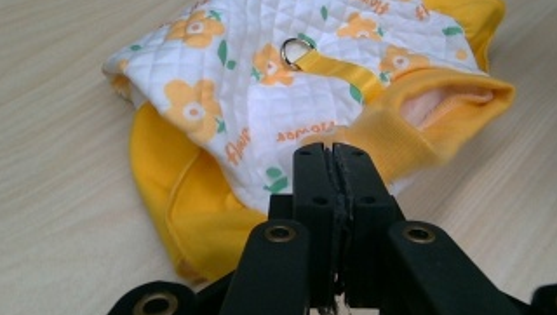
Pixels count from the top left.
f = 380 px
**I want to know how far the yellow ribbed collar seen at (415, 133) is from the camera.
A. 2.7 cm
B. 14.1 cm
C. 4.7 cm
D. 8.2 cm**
B

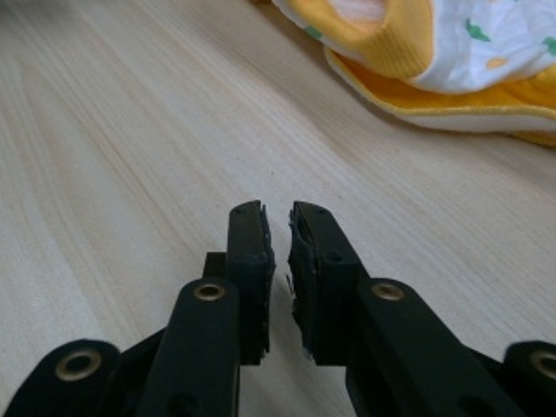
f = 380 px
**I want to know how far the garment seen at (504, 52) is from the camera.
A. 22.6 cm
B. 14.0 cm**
B

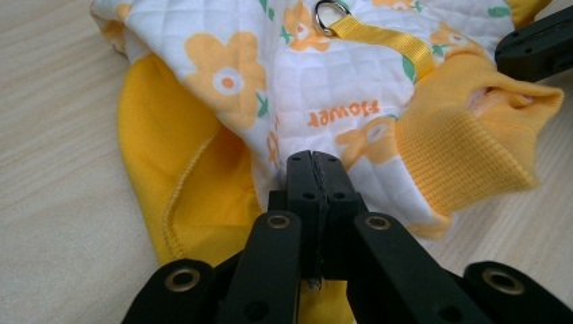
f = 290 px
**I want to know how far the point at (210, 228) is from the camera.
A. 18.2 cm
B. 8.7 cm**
B

